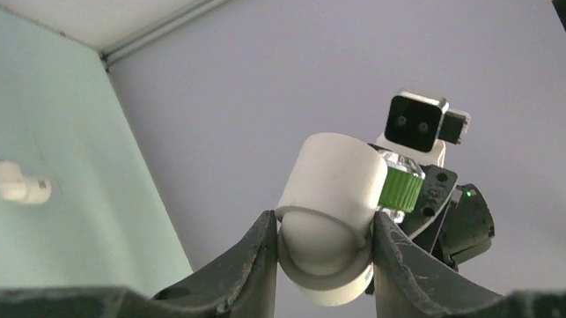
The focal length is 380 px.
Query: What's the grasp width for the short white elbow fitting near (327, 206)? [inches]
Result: 1.2 inches
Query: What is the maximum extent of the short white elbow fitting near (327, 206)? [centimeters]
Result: 5.8 centimeters
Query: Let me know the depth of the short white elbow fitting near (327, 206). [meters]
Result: 0.117 meters
